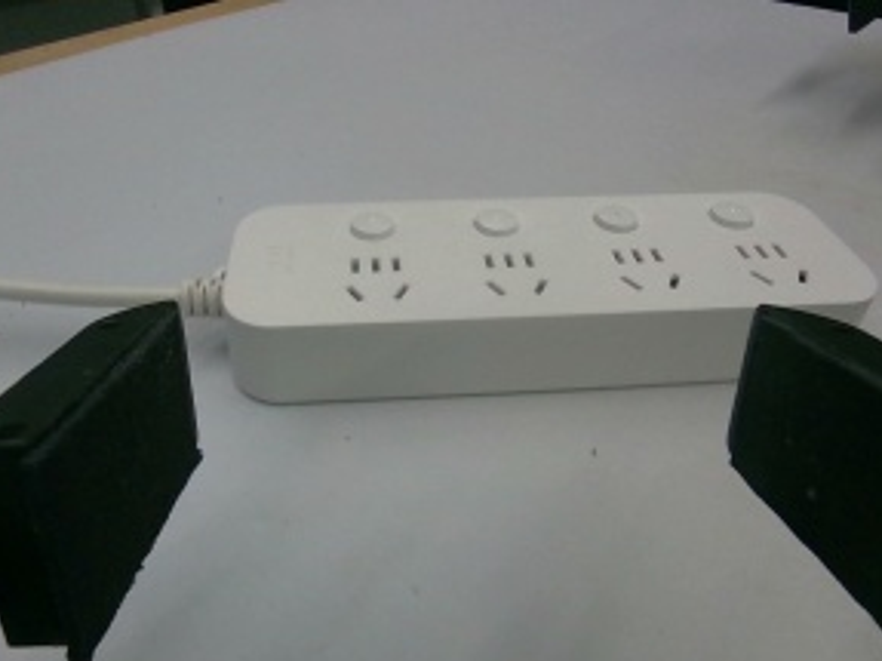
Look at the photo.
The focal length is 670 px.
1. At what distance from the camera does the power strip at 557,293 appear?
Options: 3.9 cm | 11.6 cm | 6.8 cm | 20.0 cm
20.0 cm
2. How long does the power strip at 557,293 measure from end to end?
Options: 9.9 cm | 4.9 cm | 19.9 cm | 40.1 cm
19.9 cm
